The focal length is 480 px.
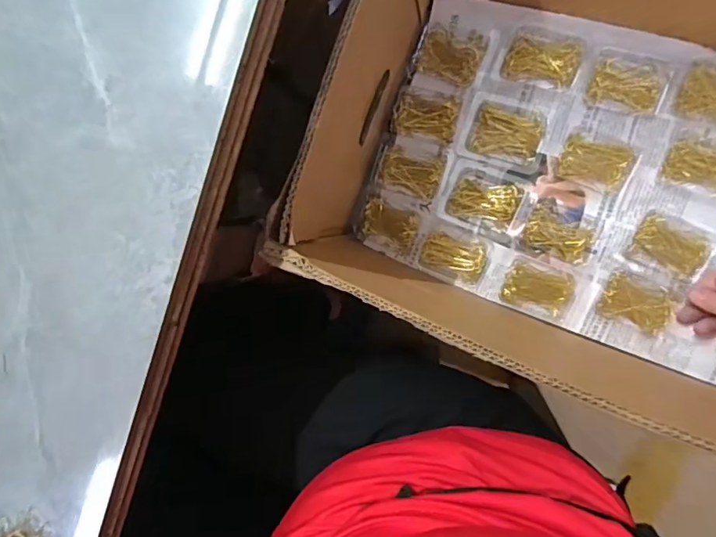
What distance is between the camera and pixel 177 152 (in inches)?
11.37

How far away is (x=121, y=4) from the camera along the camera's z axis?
288 mm

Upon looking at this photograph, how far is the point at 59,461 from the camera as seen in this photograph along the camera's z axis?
329 mm

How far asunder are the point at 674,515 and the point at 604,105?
0.968 metres

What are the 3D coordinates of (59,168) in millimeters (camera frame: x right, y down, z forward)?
(-200, -67, 305)

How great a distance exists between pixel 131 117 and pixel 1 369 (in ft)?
0.688

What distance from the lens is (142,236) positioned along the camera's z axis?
0.299m

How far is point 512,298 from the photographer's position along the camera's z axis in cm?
57.1

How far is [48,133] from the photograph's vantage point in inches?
11.90

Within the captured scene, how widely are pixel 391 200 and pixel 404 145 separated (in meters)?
0.070

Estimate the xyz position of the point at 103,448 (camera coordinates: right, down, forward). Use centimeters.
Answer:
(-17.7, 12.5, 31.8)

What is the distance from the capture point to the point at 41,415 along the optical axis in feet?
1.082

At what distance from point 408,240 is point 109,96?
385 millimetres

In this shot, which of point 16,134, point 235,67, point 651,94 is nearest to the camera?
point 235,67

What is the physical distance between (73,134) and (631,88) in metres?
0.540

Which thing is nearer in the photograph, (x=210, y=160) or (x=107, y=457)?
(x=210, y=160)

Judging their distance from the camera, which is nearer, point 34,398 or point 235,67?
point 235,67

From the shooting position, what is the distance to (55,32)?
0.294m

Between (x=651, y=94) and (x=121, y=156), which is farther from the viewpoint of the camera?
(x=651, y=94)

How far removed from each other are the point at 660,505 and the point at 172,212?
1233mm

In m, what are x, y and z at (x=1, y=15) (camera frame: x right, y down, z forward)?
(-0.233, -0.166, 0.295)

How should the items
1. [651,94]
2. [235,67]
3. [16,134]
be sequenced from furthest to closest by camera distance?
1. [651,94]
2. [16,134]
3. [235,67]

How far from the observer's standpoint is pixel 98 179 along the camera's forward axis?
11.84 inches
